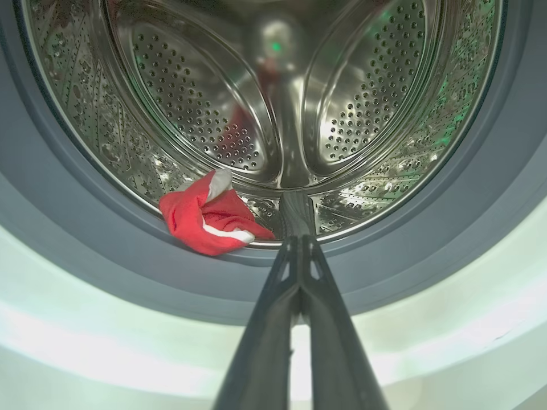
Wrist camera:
Query: The point at (x=154, y=241): less than 40 cm from camera? Return JSON.
Result: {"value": true}
Query: Where along the depth axis is the point at (x=498, y=318), counting from the camera, in cm? Return JSON.
Result: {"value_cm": 18.8}
Query: What's the camera's distance to the point at (x=521, y=91), in cm? Return JSON.
Result: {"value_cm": 12.9}
